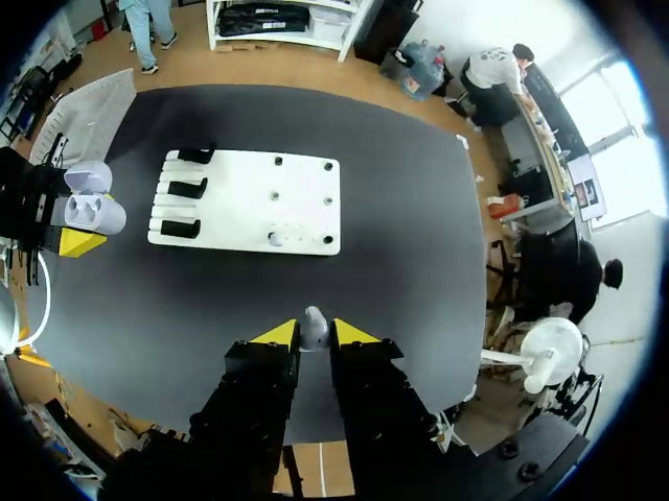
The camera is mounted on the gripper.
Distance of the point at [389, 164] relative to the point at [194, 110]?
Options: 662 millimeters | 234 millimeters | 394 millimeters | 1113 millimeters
394 millimeters
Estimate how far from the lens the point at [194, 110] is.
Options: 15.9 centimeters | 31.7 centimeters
31.7 centimeters
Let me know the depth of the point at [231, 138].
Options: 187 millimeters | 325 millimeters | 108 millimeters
325 millimeters
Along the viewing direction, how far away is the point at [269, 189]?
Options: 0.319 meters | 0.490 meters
0.319 meters
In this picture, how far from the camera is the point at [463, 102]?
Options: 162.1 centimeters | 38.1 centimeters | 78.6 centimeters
162.1 centimeters
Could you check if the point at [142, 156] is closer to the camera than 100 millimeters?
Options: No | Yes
No
